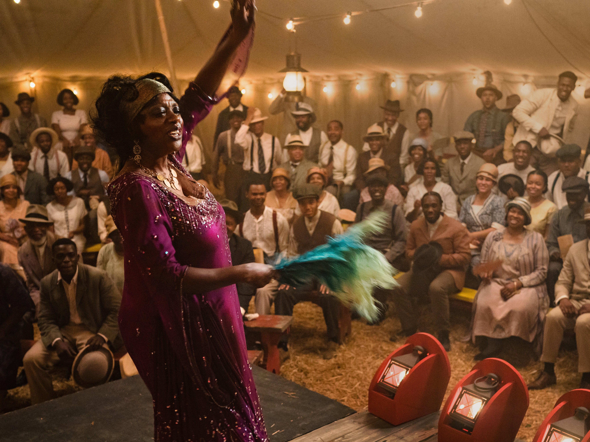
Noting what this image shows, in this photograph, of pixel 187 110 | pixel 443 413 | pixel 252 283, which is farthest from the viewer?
pixel 443 413

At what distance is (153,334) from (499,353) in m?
4.12

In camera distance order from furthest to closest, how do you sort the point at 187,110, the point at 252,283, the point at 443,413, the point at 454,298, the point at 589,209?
the point at 454,298 > the point at 589,209 > the point at 443,413 > the point at 187,110 > the point at 252,283

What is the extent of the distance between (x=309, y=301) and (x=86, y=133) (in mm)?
3264

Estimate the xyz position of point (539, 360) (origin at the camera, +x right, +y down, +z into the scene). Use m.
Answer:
(2.20, 1.25, 4.70)

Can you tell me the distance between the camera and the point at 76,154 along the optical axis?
6.02 metres

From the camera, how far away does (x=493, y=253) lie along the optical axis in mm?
4980

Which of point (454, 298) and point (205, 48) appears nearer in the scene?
point (454, 298)

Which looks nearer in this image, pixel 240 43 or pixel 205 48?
pixel 240 43

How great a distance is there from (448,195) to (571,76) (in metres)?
1.52

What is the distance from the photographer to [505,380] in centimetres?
272

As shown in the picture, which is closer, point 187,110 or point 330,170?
point 187,110

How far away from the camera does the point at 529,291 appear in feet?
15.5

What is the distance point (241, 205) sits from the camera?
20.5ft

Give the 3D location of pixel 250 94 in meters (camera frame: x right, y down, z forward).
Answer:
(-0.53, -1.52, 6.30)

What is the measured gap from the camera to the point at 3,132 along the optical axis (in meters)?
5.81

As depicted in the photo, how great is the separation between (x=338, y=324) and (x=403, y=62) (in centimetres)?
288

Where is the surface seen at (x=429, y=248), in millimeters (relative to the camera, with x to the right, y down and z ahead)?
(1403, 281, 5449)

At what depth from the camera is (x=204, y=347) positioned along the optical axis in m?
1.68

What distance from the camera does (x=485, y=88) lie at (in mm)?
5082

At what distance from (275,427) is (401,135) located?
3.59 m

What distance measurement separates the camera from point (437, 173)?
5.47 meters

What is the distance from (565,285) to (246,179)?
3550 millimetres
